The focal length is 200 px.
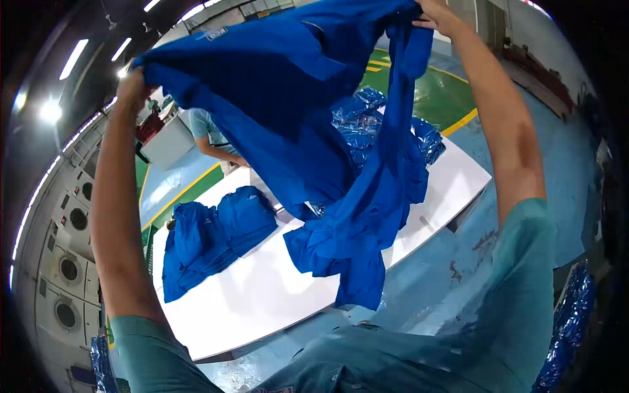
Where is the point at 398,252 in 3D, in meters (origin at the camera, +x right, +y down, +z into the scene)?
(0.392, 0.180, 0.834)

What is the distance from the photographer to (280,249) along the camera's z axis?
3.335 ft

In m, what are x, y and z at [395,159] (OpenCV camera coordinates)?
(0.248, -0.159, 0.544)

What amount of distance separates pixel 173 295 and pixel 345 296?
116.9 cm

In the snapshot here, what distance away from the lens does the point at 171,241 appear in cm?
104.6

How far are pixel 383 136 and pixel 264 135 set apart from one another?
33.0 centimetres

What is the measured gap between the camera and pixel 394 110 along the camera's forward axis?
42.0cm

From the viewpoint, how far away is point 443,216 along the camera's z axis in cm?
85.5

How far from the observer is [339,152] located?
2.170 ft

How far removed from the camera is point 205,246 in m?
0.911

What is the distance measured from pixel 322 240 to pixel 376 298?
37.3 centimetres

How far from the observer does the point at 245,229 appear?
0.982 metres

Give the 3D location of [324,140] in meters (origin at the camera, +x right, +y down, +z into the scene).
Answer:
(0.043, -0.236, 0.628)

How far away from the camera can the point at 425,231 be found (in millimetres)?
841

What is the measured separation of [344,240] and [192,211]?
32.13 inches

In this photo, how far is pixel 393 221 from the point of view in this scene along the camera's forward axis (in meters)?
0.680
